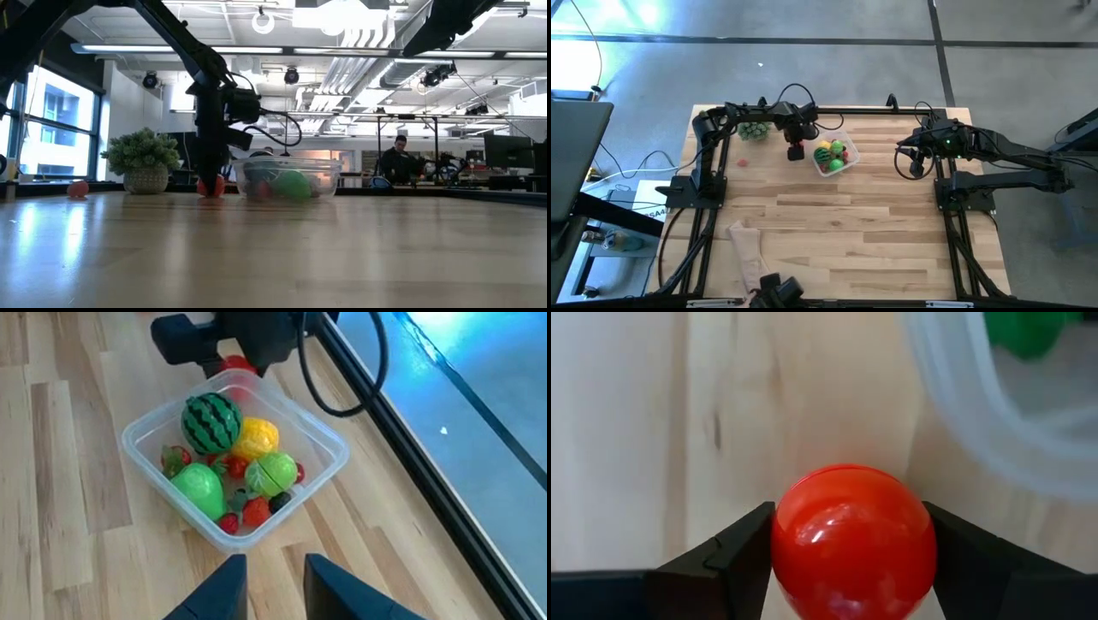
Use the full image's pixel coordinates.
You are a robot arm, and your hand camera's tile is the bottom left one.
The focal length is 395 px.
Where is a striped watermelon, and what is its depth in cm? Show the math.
Location: (211, 422)
Edges: (209, 392), (215, 453)
Size in the image = √((215 − 209)² + (453 − 392)²) = 61 px
Real size ≈ 6.0 cm
Depth = focal length × real size / size in the image = 395 × 6.0 / 61 = 38.9 cm
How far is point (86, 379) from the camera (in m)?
0.508
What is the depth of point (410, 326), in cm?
242.0
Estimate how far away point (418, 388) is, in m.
2.096
